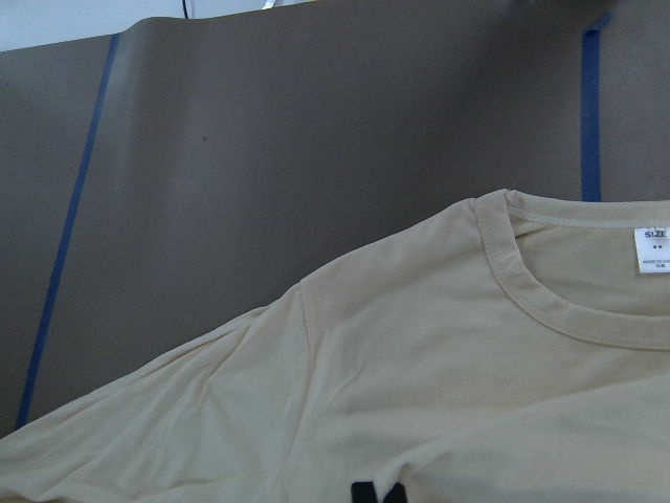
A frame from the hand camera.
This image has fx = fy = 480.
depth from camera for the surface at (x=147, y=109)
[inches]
~16.4in
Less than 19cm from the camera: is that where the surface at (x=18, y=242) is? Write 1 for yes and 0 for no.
0
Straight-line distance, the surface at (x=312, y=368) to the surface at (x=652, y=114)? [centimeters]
~25.6cm
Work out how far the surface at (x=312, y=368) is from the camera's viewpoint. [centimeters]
~31.0cm
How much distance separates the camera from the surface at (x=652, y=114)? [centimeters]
~28.5cm
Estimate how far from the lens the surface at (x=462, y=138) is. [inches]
~12.6in
